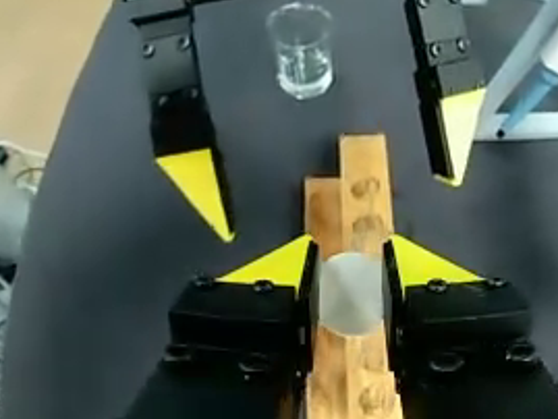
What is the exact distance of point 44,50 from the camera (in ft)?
5.440

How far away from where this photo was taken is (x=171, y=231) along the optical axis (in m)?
0.412

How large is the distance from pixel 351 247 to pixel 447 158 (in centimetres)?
14.2

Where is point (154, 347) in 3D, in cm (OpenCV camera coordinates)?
(-11.1, 12.7, 36.7)

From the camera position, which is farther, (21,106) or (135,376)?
(21,106)

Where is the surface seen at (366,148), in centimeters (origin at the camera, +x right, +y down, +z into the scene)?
(6.6, -4.6, 32.5)

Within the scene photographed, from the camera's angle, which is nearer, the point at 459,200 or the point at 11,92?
the point at 459,200

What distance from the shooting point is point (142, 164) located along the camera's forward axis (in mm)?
447

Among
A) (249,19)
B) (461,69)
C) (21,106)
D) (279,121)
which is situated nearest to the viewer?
(461,69)

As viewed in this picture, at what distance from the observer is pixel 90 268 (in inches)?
15.92

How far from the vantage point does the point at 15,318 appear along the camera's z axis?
38.7 centimetres

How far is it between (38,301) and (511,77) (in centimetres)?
49.8

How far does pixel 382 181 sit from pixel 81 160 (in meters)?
0.331

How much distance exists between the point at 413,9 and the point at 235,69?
0.359 m

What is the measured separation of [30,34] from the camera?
5.659ft

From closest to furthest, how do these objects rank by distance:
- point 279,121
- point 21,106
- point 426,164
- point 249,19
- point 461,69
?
point 461,69
point 426,164
point 279,121
point 249,19
point 21,106

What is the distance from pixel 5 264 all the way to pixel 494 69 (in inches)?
51.21

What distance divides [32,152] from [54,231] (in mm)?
1236

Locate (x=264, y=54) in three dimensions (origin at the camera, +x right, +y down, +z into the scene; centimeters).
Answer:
(-1.9, -18.0, 49.2)

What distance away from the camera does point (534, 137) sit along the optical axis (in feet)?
1.305

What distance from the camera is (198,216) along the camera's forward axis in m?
0.415

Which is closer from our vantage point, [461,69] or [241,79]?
[461,69]

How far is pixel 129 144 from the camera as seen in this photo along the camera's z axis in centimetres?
46.1
